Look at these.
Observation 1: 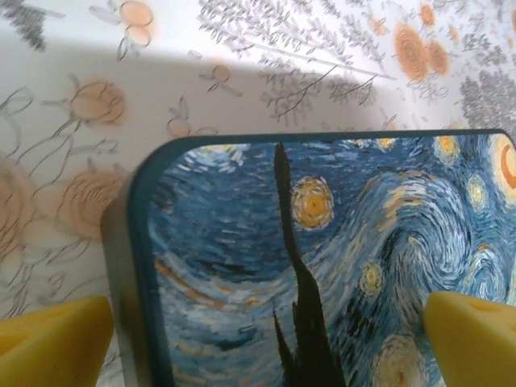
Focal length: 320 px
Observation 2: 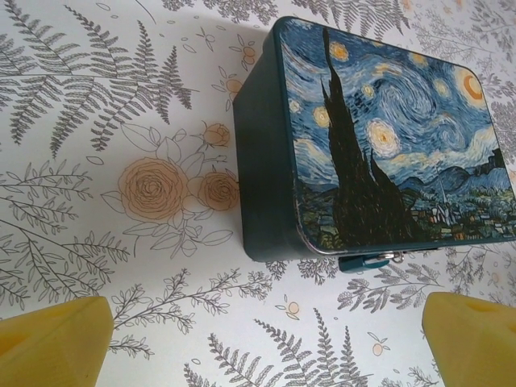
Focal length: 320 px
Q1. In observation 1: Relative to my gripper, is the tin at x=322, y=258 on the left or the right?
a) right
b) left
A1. a)

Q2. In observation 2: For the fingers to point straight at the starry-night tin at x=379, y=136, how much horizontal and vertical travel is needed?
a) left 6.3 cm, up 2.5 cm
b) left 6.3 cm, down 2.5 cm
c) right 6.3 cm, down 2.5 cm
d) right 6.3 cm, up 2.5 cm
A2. d)

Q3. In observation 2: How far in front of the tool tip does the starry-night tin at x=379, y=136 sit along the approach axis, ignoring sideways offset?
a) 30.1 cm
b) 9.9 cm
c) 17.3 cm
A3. b)

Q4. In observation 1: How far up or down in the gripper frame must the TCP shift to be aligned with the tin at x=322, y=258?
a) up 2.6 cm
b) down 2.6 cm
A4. a)

